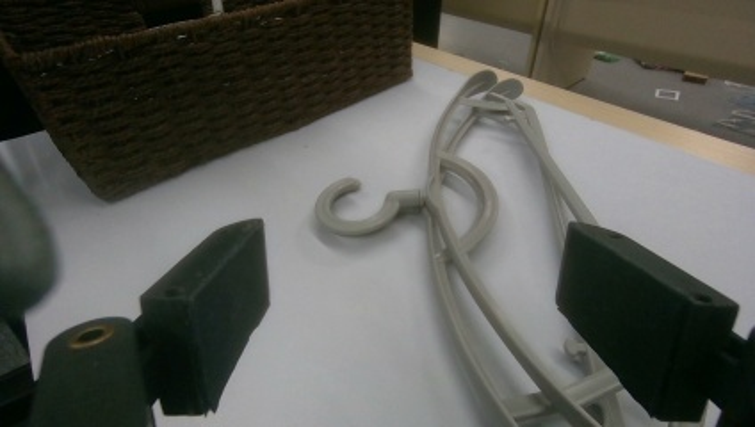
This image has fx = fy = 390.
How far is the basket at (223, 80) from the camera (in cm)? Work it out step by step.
True span ~ 29.3 cm
Edge pixels: (29, 100), (360, 100)
Span in the image = 360 - 29 = 331 px
Depth = focal length * true span / span in the image = 390 * 29.3 / 331 = 34.5 cm
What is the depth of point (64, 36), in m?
0.45
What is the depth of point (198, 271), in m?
0.07
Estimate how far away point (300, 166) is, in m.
0.36
